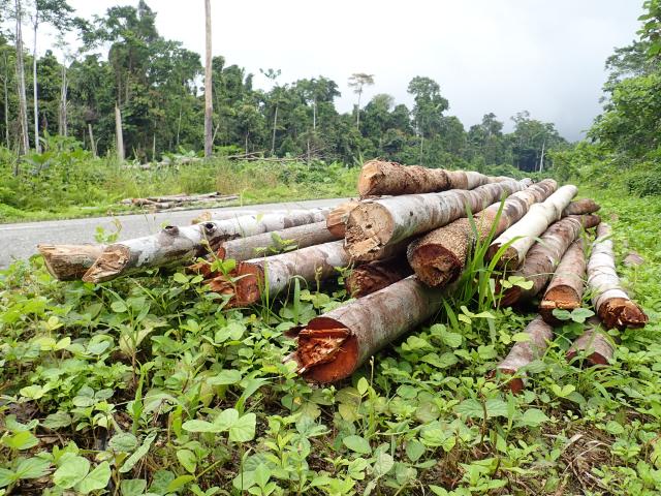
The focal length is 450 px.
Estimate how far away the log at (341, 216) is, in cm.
360.4
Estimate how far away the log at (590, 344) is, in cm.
250.6
